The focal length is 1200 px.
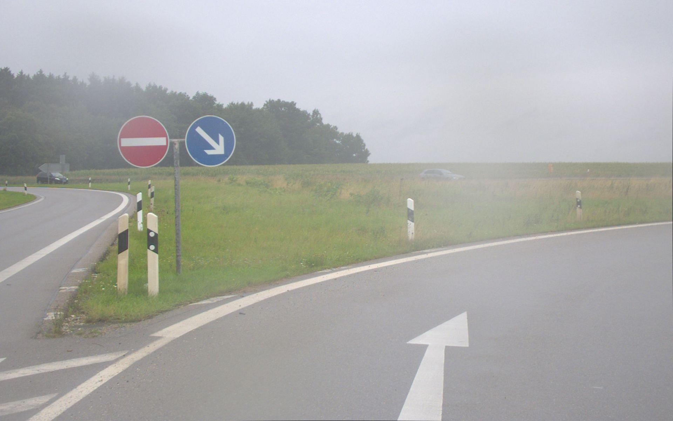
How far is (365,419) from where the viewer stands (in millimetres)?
7708

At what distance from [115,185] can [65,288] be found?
1626 millimetres

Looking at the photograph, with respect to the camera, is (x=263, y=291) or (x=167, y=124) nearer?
(x=263, y=291)

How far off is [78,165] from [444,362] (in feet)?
27.8

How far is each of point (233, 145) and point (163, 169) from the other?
3.54 ft

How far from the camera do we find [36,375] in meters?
8.88

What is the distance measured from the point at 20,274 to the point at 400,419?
1158 centimetres

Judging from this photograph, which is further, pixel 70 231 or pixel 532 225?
pixel 532 225

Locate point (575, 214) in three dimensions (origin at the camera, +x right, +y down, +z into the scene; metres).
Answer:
(7.37, 0.25, 36.70)

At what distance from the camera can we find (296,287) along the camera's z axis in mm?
16241

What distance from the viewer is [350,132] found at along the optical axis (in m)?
17.7

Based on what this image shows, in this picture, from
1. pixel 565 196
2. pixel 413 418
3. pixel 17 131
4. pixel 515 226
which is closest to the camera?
pixel 413 418

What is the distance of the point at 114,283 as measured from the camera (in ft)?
56.0

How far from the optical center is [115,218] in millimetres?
17270

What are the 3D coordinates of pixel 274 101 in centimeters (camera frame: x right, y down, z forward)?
(-87, -151, 1752)

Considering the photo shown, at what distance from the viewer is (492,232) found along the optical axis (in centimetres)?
2812

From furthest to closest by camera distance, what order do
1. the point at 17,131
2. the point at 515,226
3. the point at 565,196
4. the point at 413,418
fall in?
1. the point at 565,196
2. the point at 515,226
3. the point at 17,131
4. the point at 413,418

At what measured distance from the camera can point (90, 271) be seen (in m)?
17.2

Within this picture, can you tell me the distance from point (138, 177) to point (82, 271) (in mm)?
1582

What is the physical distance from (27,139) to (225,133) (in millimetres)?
2830

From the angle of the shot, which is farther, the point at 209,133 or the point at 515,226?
the point at 515,226

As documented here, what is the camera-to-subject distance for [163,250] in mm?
14595

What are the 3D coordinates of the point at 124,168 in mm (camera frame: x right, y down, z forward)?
(-3022, -534, 17312)
